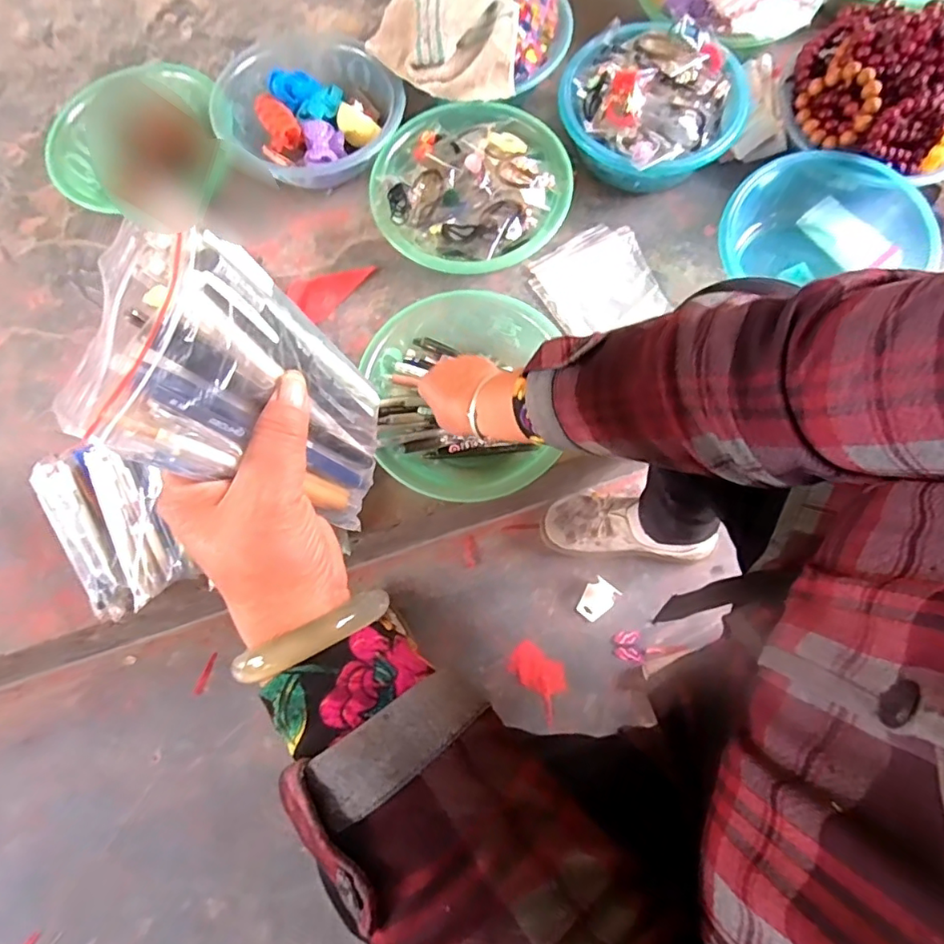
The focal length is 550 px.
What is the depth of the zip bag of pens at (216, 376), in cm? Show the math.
Edge pixels: (66, 382), (373, 482)
Physical size ~ 15.2 cm
Size in pixels = sqrt((373 - 66)**2 + (482 - 382)**2) = 323 px
Depth = focal length * physical size / size in pixels = 550 * 15.2 / 323 = 25.9 cm
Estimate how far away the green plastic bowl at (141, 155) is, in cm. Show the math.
Edge pixels: (44, 148), (217, 147)
Physical size ~ 23.3 cm
Size in pixels = sqrt((217 - 44)**2 + (148 - 147)**2) = 173 px
Depth = focal length * physical size / size in pixels = 550 * 23.3 / 173 = 74.1 cm
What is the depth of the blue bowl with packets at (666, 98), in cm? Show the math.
Edge pixels: (557, 107), (751, 107)
Physical size ~ 24.5 cm
Size in pixels = 751 - 557 = 194 px
Depth = focal length * physical size / size in pixels = 550 * 24.5 / 194 = 69.5 cm
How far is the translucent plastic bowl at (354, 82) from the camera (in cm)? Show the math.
Edge pixels: (208, 112), (404, 112)
Physical size ~ 25.9 cm
Size in pixels = 404 - 208 = 196 px
Depth = focal length * physical size / size in pixels = 550 * 25.9 / 196 = 72.7 cm
